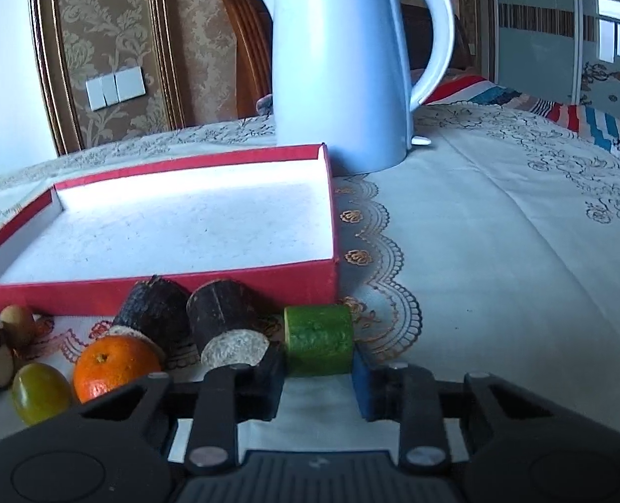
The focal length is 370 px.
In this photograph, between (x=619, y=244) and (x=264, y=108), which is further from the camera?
(x=264, y=108)

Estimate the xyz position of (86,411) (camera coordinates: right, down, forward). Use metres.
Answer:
(-0.050, 0.035, 0.067)

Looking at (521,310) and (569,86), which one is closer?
(521,310)

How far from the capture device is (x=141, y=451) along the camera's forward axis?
0.177ft

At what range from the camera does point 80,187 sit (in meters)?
0.356

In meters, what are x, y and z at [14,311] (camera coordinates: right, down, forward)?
(-0.197, 0.038, 0.186)

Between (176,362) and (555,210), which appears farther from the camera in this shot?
(555,210)

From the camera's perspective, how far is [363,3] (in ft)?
0.976

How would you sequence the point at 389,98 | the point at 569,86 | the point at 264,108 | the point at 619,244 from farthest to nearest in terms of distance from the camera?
the point at 569,86, the point at 264,108, the point at 389,98, the point at 619,244

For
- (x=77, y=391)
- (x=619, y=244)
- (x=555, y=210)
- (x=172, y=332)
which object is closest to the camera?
(x=77, y=391)

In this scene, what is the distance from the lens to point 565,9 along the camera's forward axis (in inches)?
83.31

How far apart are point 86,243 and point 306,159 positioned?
22.1 cm

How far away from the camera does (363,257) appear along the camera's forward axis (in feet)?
0.799

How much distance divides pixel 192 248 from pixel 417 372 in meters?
0.215

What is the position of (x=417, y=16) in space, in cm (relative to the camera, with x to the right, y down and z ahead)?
(59.5, -132.4, 172.1)

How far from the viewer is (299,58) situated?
33.9 centimetres

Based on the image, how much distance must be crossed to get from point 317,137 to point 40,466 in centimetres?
36.2

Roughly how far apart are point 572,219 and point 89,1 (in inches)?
46.58

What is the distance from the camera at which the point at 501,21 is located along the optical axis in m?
2.641

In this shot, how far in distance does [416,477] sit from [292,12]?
0.386 meters

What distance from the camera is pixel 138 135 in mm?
1012

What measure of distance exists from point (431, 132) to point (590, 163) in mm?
234

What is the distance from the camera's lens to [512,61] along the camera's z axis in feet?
9.051
